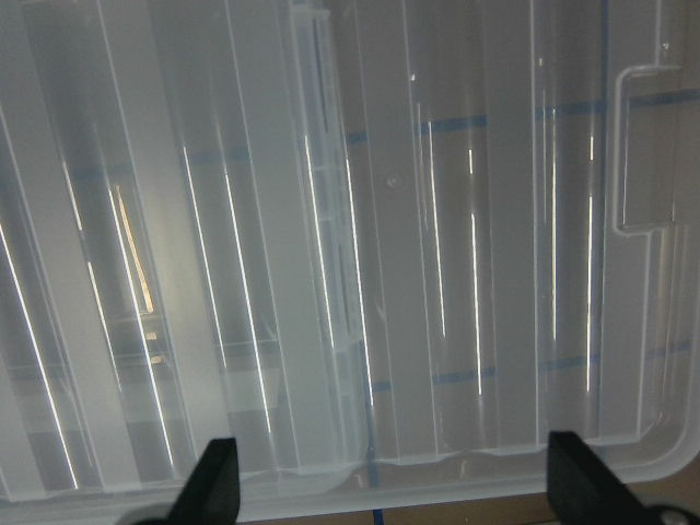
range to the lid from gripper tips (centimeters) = 13.7
